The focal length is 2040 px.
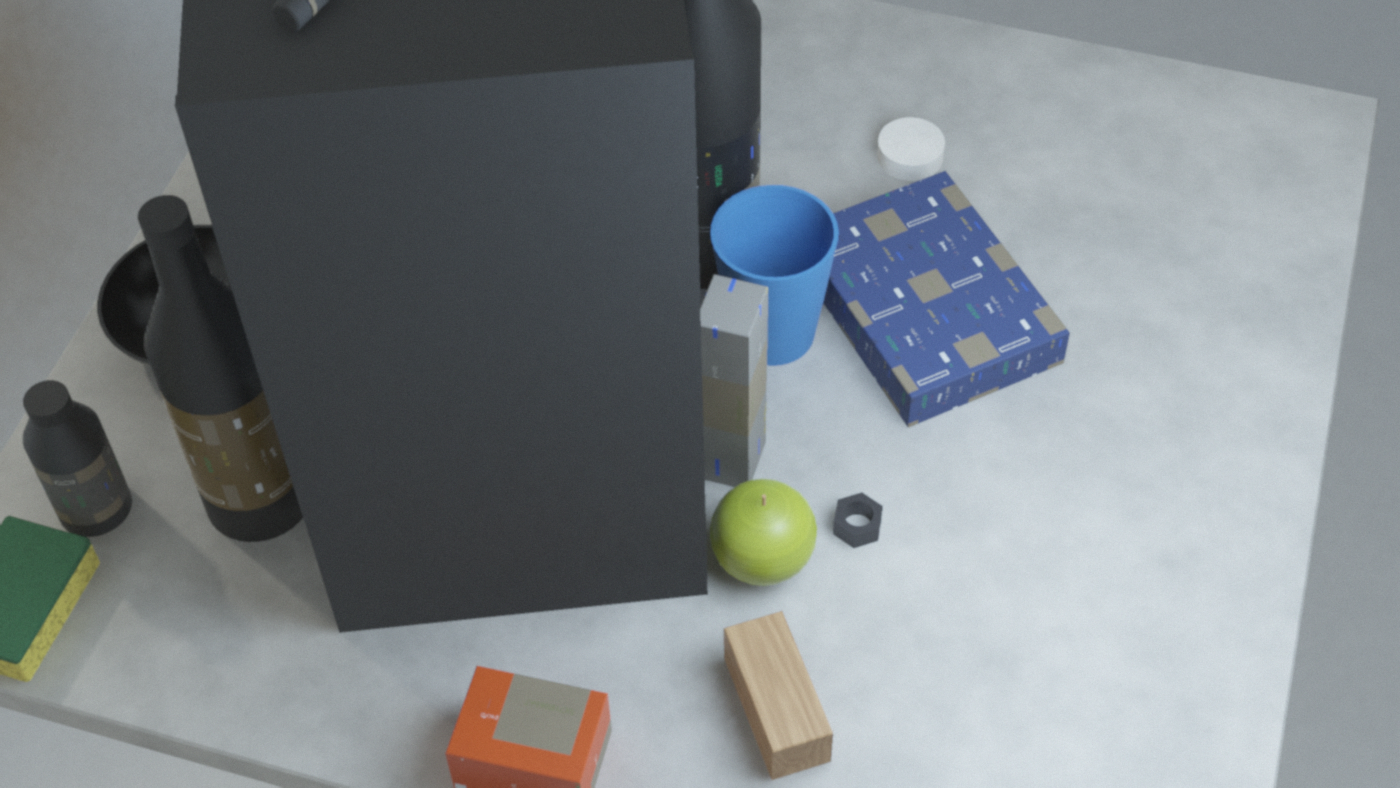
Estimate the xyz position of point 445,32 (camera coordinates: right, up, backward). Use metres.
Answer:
(-0.126, 0.179, -1.009)

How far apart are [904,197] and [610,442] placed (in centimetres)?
42.4

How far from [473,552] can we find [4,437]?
4.426ft

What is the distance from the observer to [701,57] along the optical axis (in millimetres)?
1369

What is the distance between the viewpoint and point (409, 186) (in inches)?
41.06

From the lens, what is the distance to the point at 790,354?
1503 mm

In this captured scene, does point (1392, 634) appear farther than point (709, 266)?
Yes

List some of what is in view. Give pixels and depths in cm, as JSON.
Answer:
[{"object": "block", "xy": [777, 695], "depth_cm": 130.2}, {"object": "box", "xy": [528, 733], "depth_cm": 127.5}]

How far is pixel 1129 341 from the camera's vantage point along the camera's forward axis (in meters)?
1.52

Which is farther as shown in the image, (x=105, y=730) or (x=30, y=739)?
(x=30, y=739)

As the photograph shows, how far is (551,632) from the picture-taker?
4.524 ft

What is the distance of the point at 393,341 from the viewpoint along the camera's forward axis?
3.743ft

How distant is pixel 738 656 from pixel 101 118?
5.873 feet

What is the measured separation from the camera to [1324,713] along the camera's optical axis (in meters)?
2.22

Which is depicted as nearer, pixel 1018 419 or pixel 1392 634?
pixel 1018 419

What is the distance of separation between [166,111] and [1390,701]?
1754 millimetres

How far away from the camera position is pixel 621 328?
1154 millimetres

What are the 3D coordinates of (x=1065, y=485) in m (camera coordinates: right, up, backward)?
(0.259, -0.065, -1.444)
